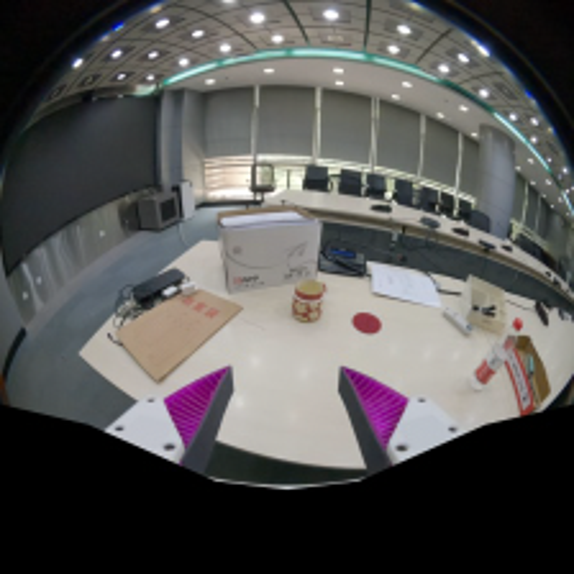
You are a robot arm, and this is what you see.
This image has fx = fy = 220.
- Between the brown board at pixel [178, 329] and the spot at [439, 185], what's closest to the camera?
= brown board at pixel [178, 329]
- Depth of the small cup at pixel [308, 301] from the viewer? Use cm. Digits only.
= 58.2
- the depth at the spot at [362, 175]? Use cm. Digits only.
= 447.3
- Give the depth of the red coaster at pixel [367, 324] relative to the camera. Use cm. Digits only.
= 62.0
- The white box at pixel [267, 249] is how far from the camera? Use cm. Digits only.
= 67.6
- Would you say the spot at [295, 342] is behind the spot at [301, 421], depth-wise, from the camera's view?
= Yes
